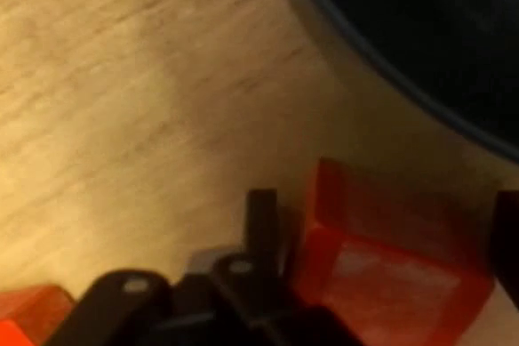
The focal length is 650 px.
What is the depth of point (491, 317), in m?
0.17
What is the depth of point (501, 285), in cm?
16.8
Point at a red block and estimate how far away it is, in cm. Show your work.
Location: (389, 267)
Edge pixels: (302, 240), (485, 300)
Size in the image = √((485 - 302)² + (300 - 240)²) = 193 px
Physical size ≈ 4.3 cm
Depth = focal length · physical size / size in the image = 650 · 4.3 / 193 = 14.5 cm
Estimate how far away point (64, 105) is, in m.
0.17
